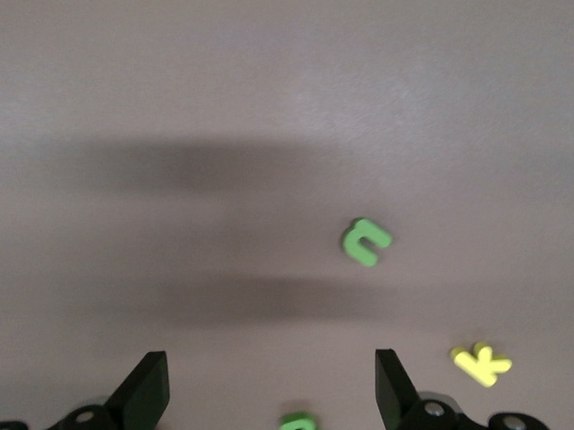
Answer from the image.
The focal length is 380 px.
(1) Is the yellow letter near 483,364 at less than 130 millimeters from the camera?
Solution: no
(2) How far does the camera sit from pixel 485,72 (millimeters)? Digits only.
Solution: 212
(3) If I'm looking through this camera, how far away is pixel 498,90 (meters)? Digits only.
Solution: 0.214
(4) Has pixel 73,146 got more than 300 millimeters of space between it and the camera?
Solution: no
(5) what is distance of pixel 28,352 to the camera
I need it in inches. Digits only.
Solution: 9.8
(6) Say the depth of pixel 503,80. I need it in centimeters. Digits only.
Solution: 21.2
